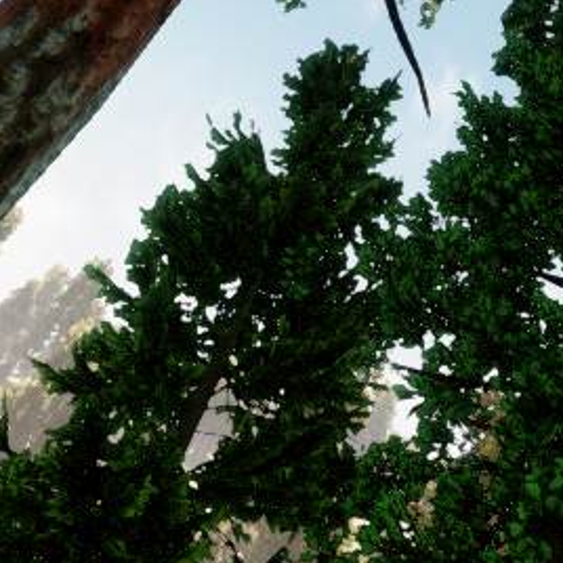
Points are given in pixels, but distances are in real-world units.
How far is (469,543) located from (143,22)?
7.17m

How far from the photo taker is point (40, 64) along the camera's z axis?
5.42m

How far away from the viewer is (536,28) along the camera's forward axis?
16.1m

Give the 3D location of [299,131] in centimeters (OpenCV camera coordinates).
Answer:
(39, -297, 1293)

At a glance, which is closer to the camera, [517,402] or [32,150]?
[32,150]

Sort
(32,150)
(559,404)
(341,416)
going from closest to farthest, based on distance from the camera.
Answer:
(32,150)
(559,404)
(341,416)

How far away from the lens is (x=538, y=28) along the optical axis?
16.1m

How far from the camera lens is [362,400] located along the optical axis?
10929 mm

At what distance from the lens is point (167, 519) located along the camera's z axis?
9.40m

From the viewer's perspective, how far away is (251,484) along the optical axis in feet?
34.4

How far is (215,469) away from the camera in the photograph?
35.7ft

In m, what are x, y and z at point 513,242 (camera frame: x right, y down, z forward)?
(3.89, -0.66, 10.78)

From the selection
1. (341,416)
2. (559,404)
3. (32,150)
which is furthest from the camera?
(341,416)

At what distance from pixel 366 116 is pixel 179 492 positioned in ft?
29.5

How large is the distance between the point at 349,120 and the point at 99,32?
918cm

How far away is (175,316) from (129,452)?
3.27 m

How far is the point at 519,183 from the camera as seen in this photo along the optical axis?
11.5 metres

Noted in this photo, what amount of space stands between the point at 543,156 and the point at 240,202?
5.91 meters

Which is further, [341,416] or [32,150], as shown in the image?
[341,416]

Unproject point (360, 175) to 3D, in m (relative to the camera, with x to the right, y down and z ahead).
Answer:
(1.72, -2.30, 14.07)

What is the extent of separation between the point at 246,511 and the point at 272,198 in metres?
5.07

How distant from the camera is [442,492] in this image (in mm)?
9610
